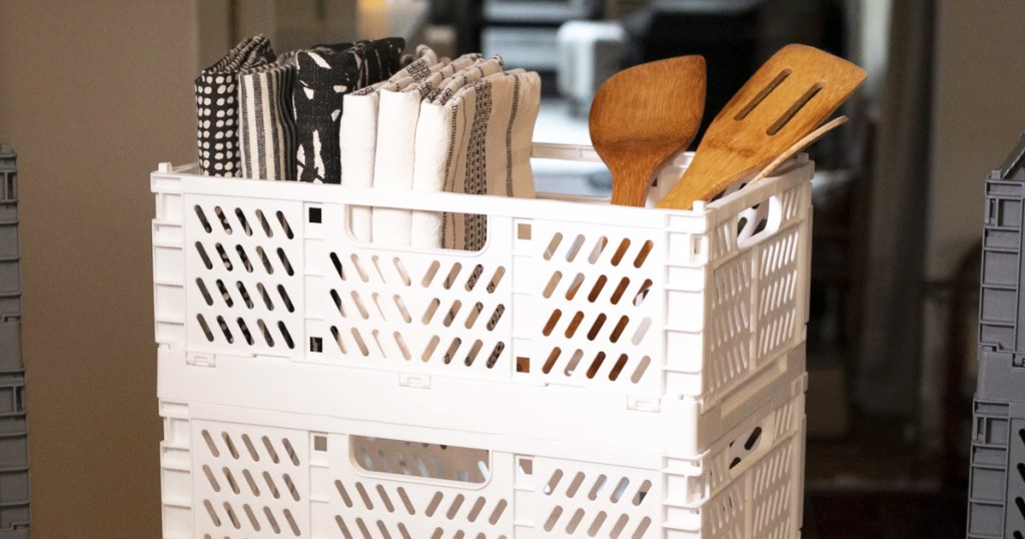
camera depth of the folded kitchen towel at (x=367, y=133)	4 feet
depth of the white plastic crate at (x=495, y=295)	4 feet
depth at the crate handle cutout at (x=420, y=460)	5 feet
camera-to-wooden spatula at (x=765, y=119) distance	4 feet
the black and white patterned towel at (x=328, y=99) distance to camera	4 feet
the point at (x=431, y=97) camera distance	4 feet
